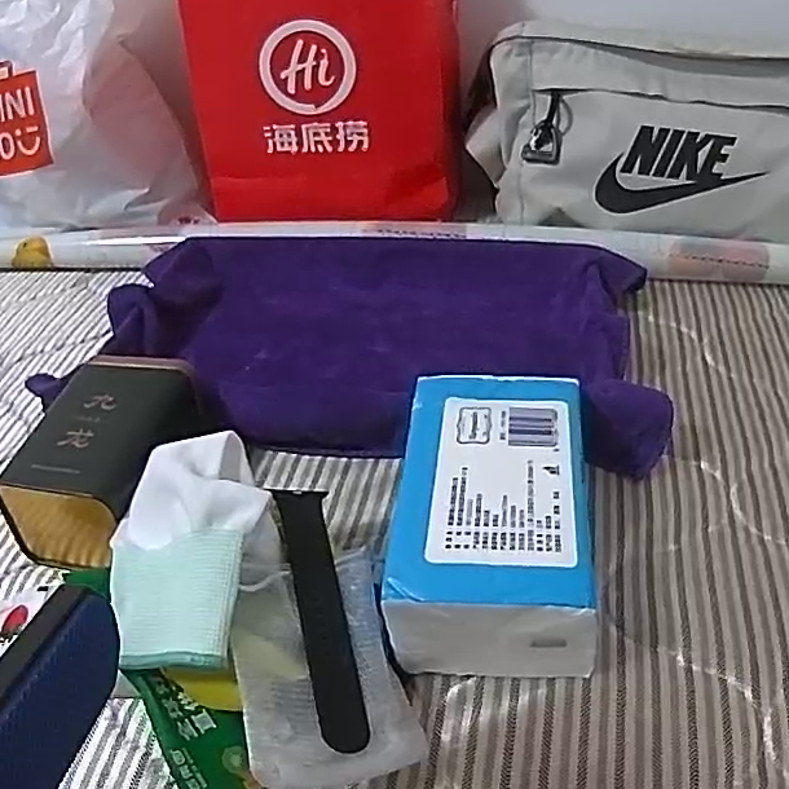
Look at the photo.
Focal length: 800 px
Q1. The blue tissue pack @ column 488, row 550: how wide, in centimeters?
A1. 8.9 centimeters

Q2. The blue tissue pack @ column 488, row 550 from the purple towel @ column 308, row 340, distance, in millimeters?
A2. 284 millimeters

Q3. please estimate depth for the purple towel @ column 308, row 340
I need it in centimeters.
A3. 57.4 centimeters

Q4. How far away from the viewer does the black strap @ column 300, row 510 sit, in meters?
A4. 0.370 meters

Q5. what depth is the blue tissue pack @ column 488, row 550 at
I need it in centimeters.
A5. 33.6 centimeters

